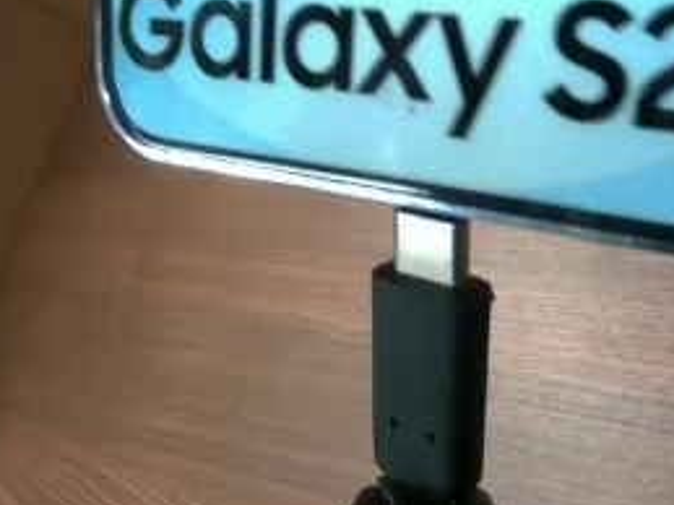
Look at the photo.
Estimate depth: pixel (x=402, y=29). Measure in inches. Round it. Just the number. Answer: 3
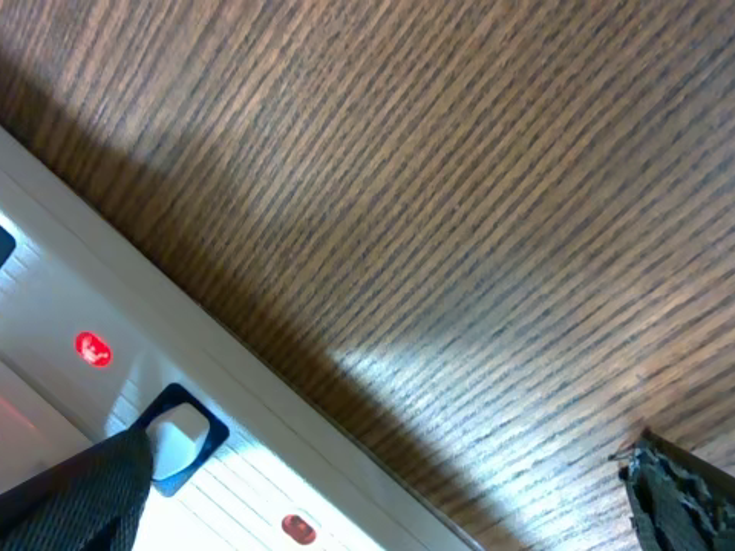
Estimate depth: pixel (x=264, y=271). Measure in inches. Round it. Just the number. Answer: 4
